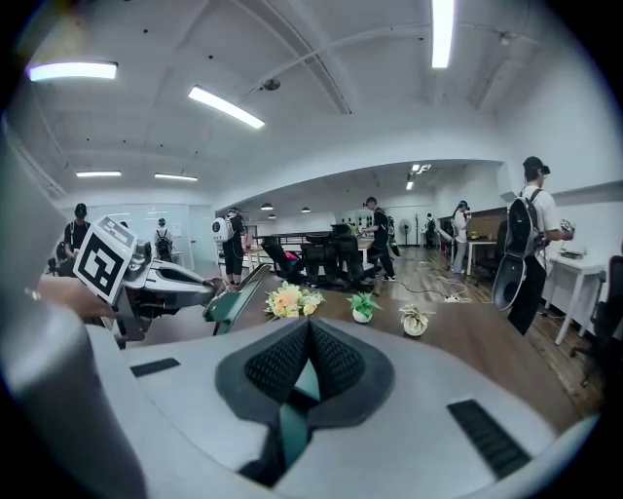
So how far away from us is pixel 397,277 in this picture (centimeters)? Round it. approx. 274 cm
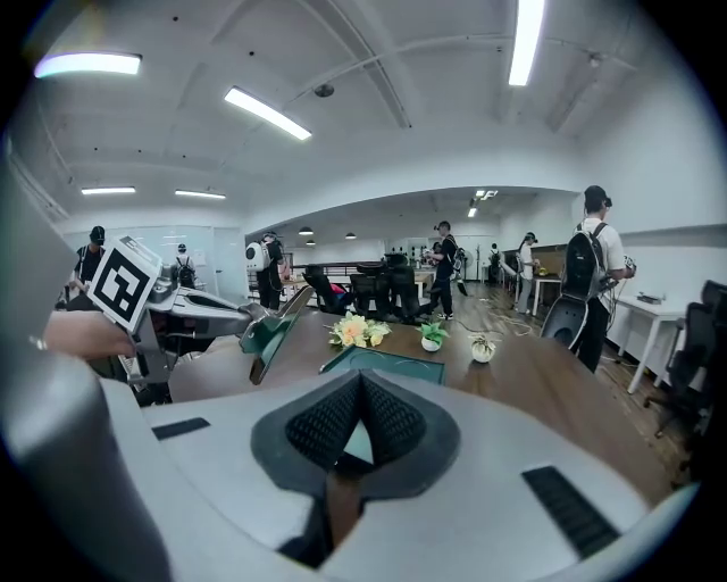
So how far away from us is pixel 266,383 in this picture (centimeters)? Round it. approx. 39 cm
